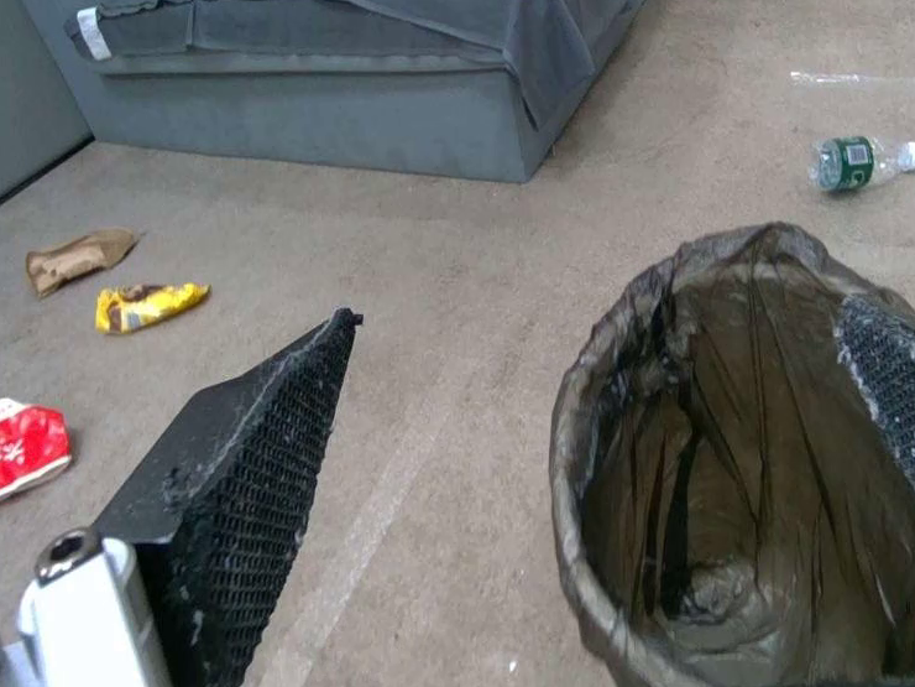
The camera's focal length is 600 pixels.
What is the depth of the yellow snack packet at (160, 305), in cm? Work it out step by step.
Actual size: about 16.5 cm
Opposite edges: (95, 313), (202, 300)
Size in the image = sqrt((202 - 95)^2 + (313 - 300)^2) = 108 px
Distance = focal length * actual size / size in the image = 600 * 16.5 / 108 = 91.7 cm
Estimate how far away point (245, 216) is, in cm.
113.1
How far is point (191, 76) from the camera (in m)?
1.250
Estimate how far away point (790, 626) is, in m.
0.445
